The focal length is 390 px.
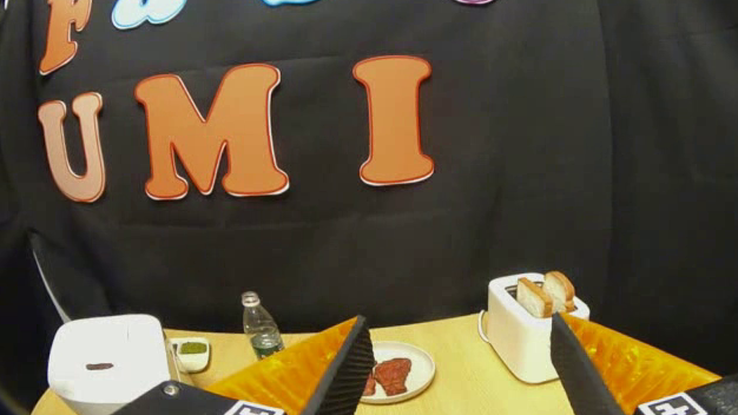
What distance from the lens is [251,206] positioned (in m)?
0.836

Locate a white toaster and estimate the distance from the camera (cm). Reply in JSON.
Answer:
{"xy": [527, 328], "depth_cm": 51.6}

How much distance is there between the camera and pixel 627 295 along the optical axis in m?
0.799

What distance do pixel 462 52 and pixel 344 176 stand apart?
0.412 metres

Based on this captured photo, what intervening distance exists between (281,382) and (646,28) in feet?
3.251

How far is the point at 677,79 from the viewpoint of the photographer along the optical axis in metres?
0.574

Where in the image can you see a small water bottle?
[259,324]

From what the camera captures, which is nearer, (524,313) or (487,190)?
(524,313)

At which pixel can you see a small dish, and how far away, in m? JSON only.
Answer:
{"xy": [192, 353], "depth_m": 0.763}

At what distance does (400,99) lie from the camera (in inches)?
30.96

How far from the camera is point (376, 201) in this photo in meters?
0.851

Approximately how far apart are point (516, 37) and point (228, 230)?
85.2cm

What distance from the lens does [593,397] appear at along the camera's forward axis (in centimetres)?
8.2

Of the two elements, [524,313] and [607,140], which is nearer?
[524,313]

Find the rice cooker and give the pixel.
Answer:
(109, 363)

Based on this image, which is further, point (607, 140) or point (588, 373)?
point (607, 140)

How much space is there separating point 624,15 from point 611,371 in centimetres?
99.5

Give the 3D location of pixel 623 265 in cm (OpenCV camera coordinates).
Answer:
(63.9, 19.8, 81.0)

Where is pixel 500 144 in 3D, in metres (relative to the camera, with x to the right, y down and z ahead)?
(0.302, -0.163, 0.822)

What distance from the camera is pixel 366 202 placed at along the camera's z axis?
2.790 ft

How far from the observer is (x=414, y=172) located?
0.834m
